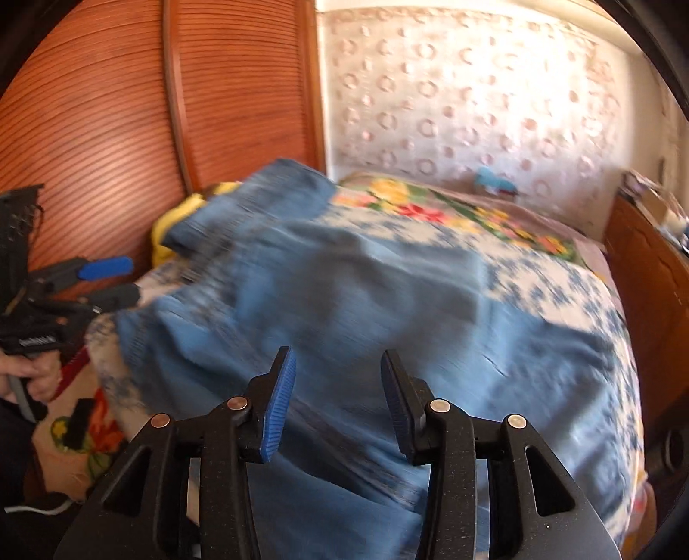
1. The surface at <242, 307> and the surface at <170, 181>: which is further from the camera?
surface at <170, 181>
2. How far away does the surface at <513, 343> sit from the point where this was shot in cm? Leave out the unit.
19.7
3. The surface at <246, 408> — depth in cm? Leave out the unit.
7.1
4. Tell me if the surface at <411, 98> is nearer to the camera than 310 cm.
yes
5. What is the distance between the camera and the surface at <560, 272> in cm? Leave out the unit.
28.2
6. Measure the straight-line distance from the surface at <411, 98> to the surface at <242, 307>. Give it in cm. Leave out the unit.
202.4
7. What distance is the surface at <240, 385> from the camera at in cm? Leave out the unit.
15.6
